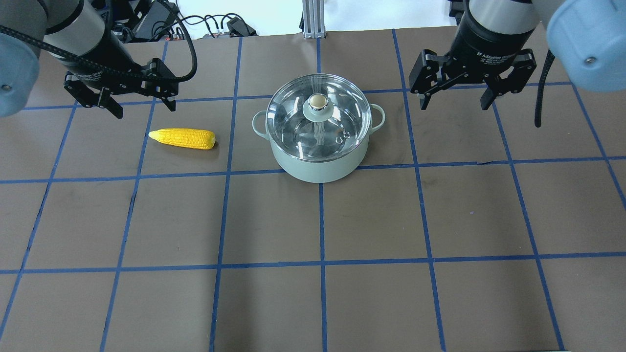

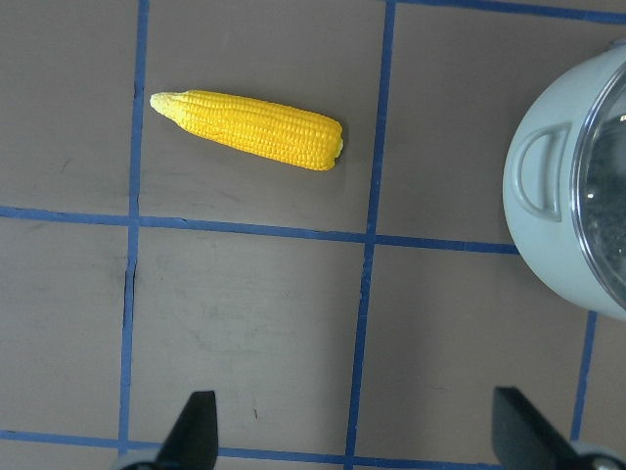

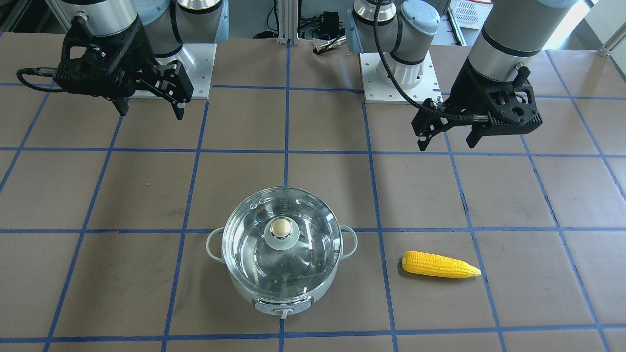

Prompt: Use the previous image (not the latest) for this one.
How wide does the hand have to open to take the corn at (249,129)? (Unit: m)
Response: 0.05 m, roughly.

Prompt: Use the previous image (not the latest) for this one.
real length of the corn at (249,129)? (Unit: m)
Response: around 0.18 m

